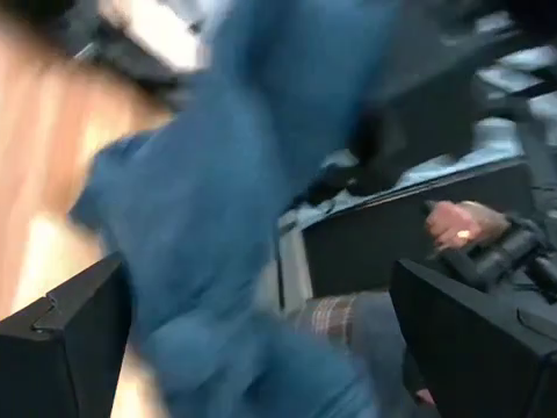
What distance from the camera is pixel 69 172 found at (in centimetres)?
36.5

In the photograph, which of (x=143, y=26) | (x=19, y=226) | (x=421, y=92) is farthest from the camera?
(x=143, y=26)

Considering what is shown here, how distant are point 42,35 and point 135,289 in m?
0.413

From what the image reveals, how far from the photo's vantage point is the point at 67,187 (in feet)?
1.180

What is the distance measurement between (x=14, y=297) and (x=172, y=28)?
0.464m

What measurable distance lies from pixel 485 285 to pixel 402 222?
156.7cm

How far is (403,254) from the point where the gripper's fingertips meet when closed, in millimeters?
1988

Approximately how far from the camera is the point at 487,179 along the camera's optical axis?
1846 mm

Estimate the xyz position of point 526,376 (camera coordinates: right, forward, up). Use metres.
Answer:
(0.044, 0.069, -0.030)

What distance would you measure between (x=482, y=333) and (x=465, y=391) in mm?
14

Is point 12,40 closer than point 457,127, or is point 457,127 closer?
point 457,127

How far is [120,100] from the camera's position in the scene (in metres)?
0.451

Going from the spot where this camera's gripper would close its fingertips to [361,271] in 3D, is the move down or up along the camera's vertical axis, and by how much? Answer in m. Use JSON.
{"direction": "down", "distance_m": 0.315}

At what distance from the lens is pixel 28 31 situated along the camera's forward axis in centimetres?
36.7

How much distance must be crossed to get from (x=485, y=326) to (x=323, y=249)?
2076 mm

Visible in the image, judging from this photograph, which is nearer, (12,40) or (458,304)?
(458,304)

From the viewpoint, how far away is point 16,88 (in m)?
0.340

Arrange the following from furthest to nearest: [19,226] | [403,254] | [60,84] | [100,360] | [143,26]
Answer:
1. [403,254]
2. [143,26]
3. [60,84]
4. [19,226]
5. [100,360]

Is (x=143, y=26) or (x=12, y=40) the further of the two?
(x=143, y=26)

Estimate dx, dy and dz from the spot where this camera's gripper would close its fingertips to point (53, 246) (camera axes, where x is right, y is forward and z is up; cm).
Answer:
(-21.1, 22.3, -1.5)

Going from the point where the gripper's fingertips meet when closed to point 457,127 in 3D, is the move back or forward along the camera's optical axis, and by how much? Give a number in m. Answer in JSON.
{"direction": "forward", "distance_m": 0.045}

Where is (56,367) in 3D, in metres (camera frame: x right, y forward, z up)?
(-0.036, 0.058, -0.026)

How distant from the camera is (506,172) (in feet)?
5.972

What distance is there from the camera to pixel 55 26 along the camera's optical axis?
0.391 metres

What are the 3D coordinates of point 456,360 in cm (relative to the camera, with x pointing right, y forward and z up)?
(3.9, 8.5, -3.3)

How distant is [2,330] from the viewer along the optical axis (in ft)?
0.186

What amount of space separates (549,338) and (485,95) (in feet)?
0.342
